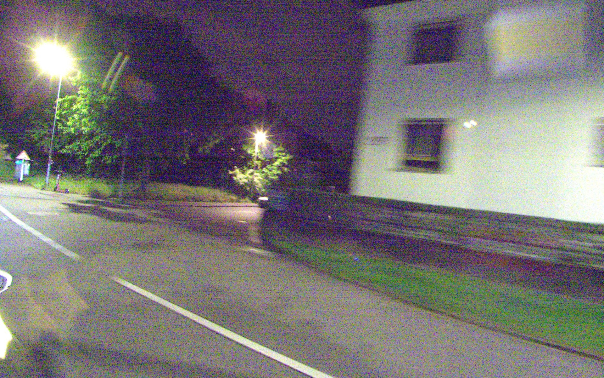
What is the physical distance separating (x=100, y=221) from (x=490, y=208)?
11601 millimetres

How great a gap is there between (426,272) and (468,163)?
10.7 feet

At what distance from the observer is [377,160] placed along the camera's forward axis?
9193 mm

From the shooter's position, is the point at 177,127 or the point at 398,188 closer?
the point at 398,188

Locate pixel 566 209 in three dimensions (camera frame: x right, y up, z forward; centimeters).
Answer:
(607, -25, 717)

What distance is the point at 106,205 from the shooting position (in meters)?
15.6

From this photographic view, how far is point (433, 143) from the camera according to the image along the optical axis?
8.94m

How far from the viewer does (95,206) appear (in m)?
14.4

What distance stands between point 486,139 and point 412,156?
185cm

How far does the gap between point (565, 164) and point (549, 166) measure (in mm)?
314

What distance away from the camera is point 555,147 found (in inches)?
289

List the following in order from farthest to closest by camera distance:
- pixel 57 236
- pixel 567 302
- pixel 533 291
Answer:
pixel 57 236, pixel 533 291, pixel 567 302

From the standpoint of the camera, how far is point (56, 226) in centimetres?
838

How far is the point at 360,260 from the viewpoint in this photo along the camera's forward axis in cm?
710

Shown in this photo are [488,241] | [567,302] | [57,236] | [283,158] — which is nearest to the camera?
[567,302]

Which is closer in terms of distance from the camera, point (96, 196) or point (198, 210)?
point (198, 210)

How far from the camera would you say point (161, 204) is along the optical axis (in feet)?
63.1

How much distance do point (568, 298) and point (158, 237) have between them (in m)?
9.23

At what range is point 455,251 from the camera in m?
6.74

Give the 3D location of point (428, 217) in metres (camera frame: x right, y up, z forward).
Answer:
(2.89, -0.44, 7.14)

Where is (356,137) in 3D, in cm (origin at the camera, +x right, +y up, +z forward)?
(334, 367, 1964)

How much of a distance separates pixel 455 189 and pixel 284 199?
15.7 feet
